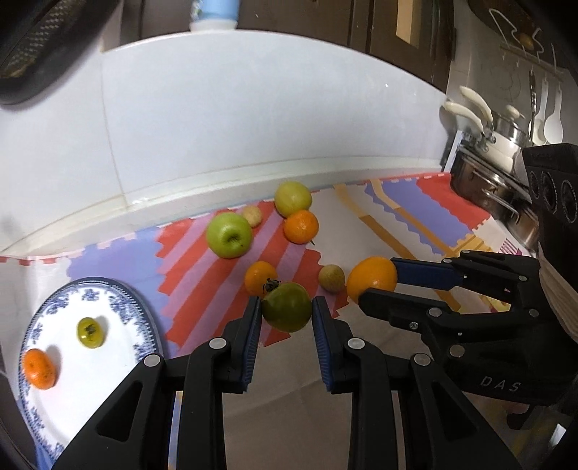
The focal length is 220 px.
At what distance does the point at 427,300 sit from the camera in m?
0.10

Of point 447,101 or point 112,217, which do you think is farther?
point 447,101

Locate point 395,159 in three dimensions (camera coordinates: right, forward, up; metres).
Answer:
(0.227, 0.402, 0.181)

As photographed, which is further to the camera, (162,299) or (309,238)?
(309,238)

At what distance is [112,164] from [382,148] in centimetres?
43.8

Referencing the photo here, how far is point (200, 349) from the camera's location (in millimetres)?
73

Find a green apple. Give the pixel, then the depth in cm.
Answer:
[229, 234], 21.5 cm

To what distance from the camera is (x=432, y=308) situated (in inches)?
3.62

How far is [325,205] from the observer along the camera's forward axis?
327 mm

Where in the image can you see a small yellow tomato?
(89, 333)

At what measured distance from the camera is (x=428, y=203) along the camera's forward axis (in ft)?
1.27

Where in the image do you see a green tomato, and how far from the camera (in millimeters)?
[287,308], 115 millimeters

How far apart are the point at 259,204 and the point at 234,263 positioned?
104 millimetres

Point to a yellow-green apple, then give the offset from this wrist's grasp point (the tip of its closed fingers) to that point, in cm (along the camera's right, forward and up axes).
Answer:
(292,197), offset (0.8, 14.3, 9.4)

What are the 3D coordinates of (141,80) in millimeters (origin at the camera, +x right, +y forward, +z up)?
(-154, 148, 175)

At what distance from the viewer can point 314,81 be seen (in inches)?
9.31

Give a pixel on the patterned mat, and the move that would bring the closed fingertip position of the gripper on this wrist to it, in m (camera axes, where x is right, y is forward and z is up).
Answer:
[202, 267], offset (-0.091, 0.096, 0.011)

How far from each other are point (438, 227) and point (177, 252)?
408 mm

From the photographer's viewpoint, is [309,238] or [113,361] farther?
[309,238]

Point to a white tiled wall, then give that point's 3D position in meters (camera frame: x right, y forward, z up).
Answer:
(252, 120), at (-0.043, 0.244, 0.156)

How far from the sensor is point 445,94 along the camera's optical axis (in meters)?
0.33

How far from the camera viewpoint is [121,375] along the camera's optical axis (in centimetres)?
12.2

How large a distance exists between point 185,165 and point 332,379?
0.885 feet
